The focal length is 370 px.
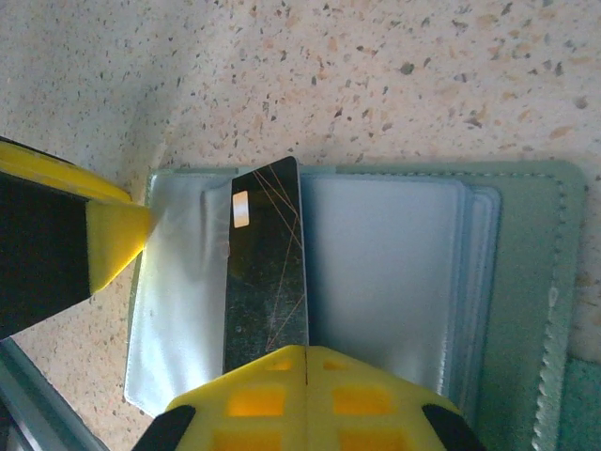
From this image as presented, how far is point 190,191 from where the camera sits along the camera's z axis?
0.467 feet

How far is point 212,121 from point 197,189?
0.095 ft

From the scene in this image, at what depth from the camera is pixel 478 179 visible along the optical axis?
8.8 centimetres

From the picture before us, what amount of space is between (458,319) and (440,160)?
0.040m

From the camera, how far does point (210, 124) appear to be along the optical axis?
0.482ft

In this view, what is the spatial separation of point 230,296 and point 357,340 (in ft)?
0.149

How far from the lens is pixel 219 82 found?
0.145 m

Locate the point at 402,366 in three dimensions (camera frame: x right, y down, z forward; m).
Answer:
(0.025, 0.034, 0.091)

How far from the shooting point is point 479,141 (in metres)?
0.089

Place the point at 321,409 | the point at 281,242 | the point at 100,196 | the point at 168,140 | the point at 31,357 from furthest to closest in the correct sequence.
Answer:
the point at 31,357 > the point at 168,140 > the point at 100,196 > the point at 281,242 > the point at 321,409

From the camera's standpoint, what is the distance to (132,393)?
16.2cm

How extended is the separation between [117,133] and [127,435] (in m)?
0.152

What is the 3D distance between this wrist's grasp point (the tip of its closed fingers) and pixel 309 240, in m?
0.035

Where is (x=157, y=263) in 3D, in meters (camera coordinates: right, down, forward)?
(-0.060, 0.014, 0.153)

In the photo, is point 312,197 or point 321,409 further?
point 312,197

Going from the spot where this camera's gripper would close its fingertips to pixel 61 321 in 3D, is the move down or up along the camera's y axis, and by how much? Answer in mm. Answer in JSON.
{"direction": "down", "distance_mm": 23}

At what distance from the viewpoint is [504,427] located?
0.082 m

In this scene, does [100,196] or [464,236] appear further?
[100,196]

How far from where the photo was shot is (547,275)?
0.248ft

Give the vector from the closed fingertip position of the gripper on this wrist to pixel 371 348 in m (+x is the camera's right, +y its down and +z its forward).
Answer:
(0.017, -0.004, 0.003)

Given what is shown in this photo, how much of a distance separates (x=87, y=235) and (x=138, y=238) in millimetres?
24

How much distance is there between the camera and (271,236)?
0.110 metres

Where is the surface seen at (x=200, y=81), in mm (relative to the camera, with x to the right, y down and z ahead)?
(-42, -61, 151)

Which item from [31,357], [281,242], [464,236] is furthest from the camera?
[31,357]

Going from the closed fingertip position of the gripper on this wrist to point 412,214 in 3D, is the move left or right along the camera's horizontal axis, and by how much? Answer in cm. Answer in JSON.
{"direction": "right", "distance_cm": 2.6}

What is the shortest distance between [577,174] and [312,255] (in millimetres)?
66

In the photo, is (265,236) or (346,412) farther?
(265,236)
